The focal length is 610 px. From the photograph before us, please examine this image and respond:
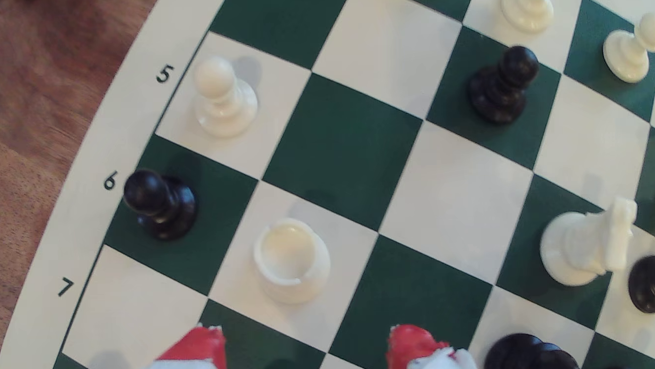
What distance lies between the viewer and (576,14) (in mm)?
189

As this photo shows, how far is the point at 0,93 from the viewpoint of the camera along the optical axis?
0.182 metres

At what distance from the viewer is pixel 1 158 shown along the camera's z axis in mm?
176

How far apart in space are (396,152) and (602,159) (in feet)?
0.223

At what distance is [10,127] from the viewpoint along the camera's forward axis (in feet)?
0.586

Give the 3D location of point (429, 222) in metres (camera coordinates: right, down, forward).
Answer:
(0.029, 0.011, 0.172)

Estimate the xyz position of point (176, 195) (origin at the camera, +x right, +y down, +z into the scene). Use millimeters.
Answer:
(-41, 3, 164)

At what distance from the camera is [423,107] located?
0.180 m

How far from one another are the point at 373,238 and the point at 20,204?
0.368ft

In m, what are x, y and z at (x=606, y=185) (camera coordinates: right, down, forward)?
(0.088, -0.001, 0.175)

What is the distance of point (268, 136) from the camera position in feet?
0.581

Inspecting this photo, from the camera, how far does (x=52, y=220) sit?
17.1cm

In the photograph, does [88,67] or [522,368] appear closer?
[522,368]

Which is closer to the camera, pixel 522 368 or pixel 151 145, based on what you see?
pixel 522 368

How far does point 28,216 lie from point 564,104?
0.175 metres

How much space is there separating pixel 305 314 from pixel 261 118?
59mm

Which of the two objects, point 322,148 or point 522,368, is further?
point 322,148

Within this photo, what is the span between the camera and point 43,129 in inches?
7.03

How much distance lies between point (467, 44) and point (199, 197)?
95mm

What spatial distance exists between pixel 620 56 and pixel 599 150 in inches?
1.38

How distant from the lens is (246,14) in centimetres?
18.7
